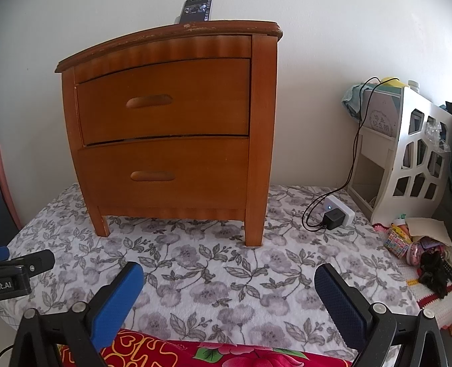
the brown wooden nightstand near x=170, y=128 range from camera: 0.377 m.
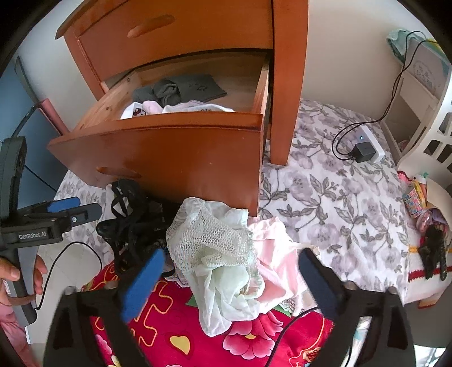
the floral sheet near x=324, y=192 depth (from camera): 0.351 m.
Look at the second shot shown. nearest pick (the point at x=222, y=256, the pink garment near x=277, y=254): The point at x=222, y=256.
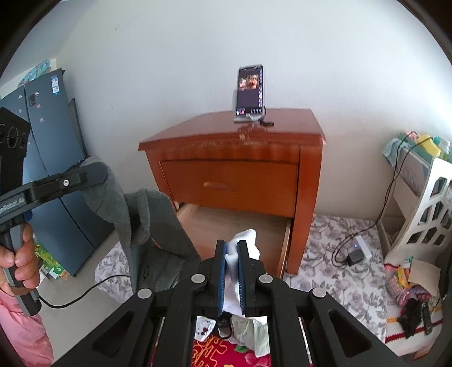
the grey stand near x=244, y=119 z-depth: 0.403 m.
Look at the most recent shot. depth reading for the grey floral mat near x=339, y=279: 0.476 m.
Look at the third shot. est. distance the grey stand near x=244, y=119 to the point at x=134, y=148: 0.939 m.
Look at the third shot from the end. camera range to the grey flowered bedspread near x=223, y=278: 0.394 m.
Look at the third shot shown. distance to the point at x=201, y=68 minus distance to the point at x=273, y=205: 0.169 m.
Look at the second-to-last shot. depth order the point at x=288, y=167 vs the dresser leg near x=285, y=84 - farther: The point at x=288, y=167.
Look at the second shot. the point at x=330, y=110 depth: 0.475 m.
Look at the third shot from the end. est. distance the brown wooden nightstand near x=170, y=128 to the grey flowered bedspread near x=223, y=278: 0.322 m.
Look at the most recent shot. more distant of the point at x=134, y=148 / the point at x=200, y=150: The point at x=134, y=148.
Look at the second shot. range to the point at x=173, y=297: 0.182 m.
